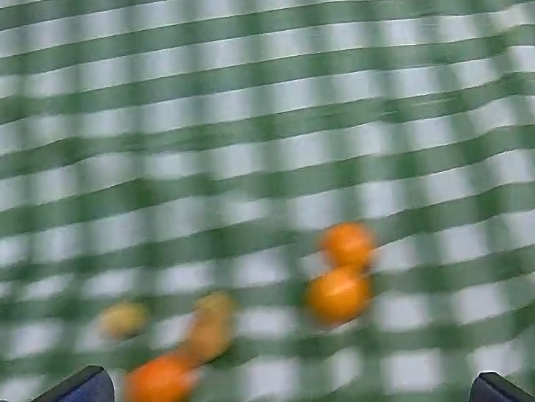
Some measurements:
Between the orange tomato at pixel <336, 298> and the green checked cloth, the one lying at greater depth is the green checked cloth.
Edge to edge, the orange tomato at pixel <336, 298> spans 1.8 inches.
